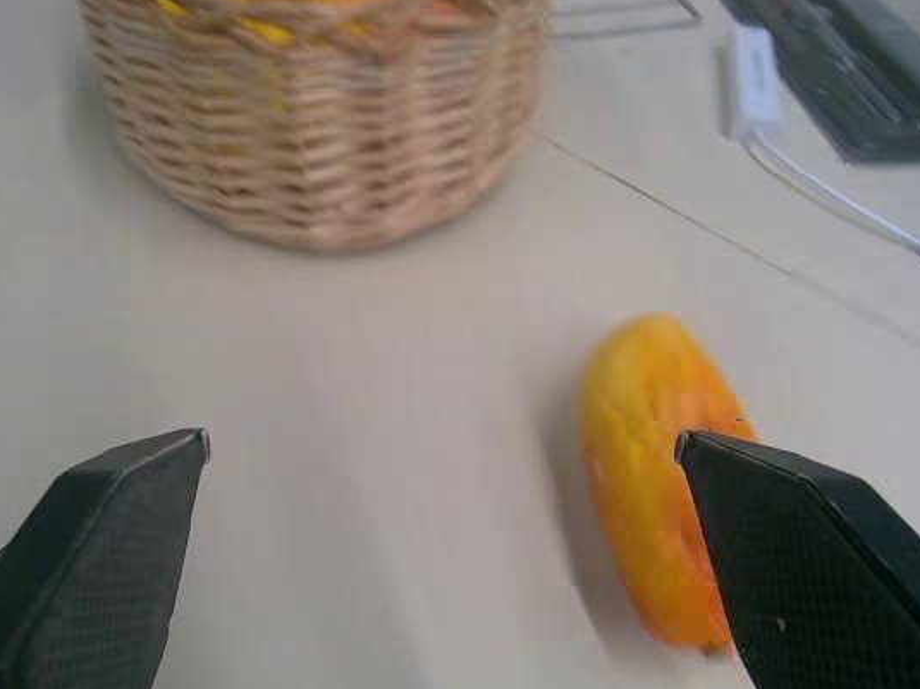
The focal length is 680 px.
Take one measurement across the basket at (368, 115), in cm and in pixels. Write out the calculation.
Actual span ≈ 17.1 cm
Edges: (114, 115), (530, 115)
Apparent span = 530 - 114 = 416 px
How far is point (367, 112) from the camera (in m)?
0.229
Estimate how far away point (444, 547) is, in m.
0.224
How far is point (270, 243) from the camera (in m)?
0.300
